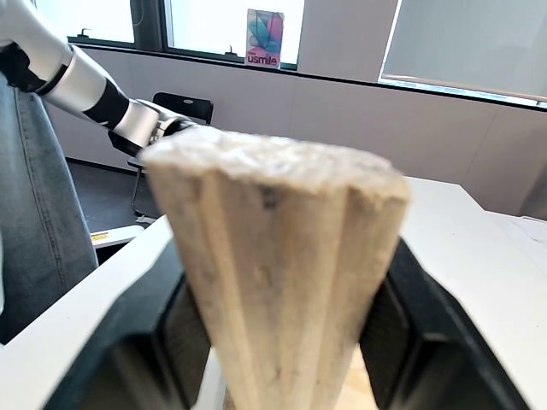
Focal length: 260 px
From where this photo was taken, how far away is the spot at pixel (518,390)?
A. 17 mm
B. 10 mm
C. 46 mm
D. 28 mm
C
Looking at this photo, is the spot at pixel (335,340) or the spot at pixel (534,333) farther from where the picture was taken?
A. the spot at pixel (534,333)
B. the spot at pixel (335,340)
A
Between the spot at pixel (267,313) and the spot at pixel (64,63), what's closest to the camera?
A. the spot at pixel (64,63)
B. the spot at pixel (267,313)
B
